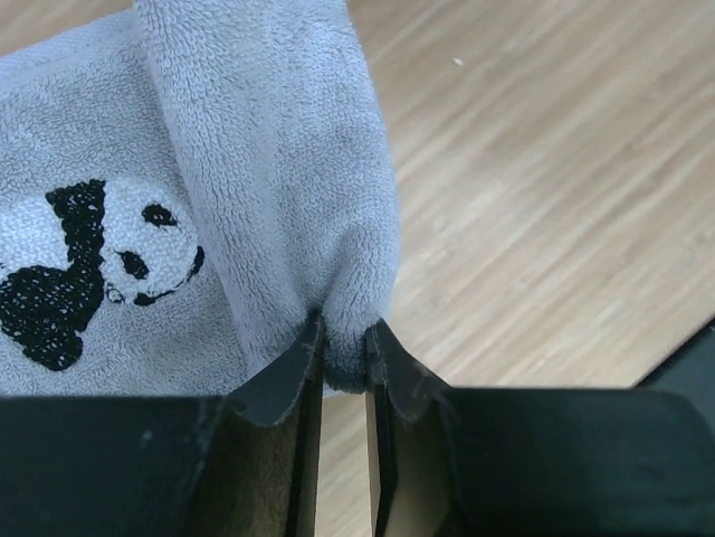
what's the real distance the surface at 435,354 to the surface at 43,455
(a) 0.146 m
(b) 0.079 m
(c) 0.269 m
(a)
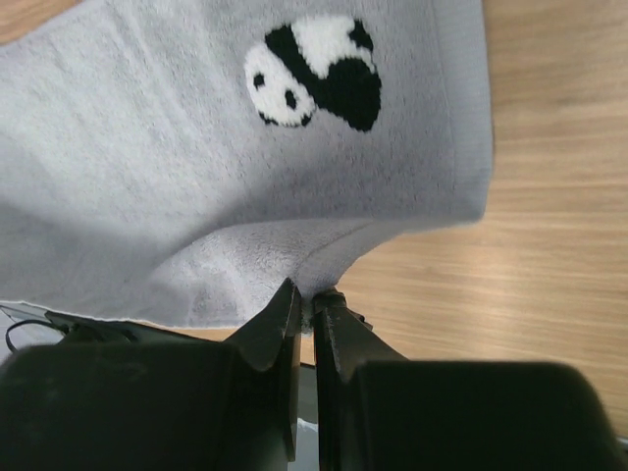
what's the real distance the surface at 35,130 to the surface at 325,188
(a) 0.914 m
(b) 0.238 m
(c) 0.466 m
(b)
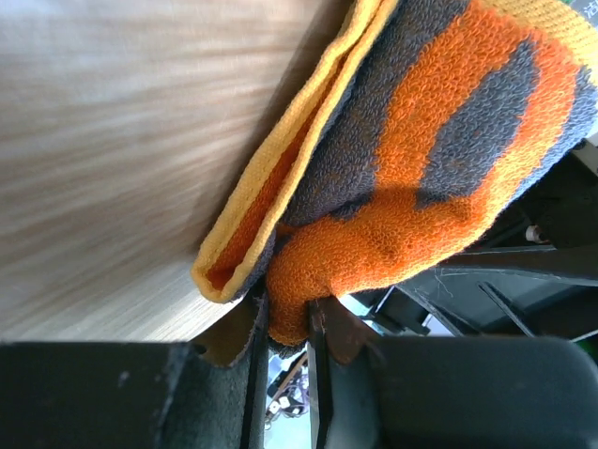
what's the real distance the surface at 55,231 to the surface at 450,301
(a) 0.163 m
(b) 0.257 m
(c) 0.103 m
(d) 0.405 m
(a)
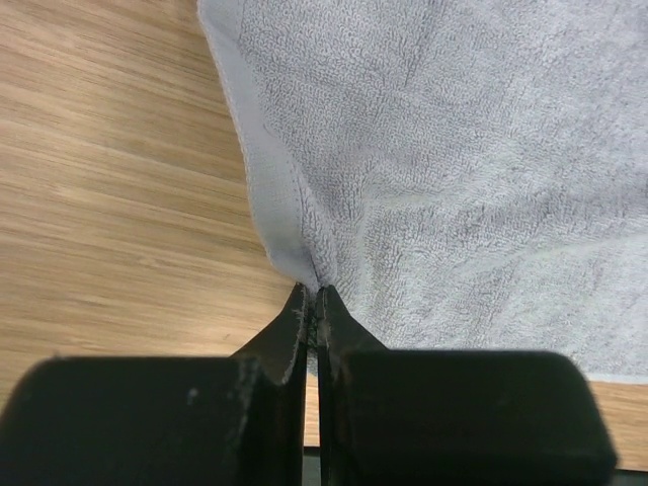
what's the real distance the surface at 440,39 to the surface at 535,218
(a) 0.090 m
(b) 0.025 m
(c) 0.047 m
(a)
